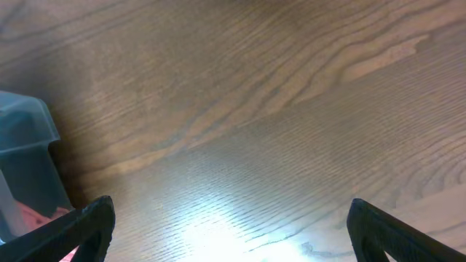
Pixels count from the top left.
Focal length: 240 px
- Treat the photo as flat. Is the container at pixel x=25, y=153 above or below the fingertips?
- Above
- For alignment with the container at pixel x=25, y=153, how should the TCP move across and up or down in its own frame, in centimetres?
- Left 24.5 cm, down 7.0 cm
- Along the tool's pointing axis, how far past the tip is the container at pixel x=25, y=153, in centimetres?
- 16.7 cm
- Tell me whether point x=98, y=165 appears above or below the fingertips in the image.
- Above
